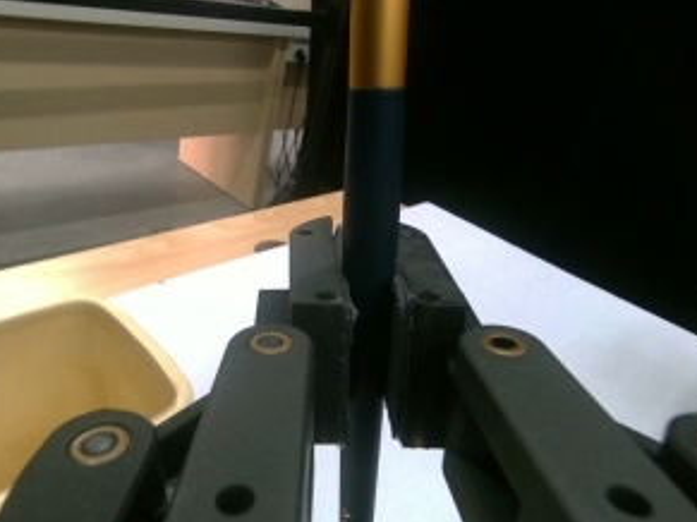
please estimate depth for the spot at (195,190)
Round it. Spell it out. Two hundred twelve centimetres.
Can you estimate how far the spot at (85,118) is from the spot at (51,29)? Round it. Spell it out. Twenty-six centimetres.
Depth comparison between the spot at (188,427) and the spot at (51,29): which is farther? The spot at (51,29).
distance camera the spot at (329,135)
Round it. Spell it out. One hundred fifty-five centimetres.
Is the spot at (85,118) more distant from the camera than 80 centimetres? Yes.
